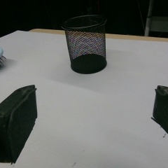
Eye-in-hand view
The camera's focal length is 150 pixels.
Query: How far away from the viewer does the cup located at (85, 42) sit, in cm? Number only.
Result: 28.3
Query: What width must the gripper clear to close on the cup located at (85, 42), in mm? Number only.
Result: 76
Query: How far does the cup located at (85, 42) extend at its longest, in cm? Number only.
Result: 12.8
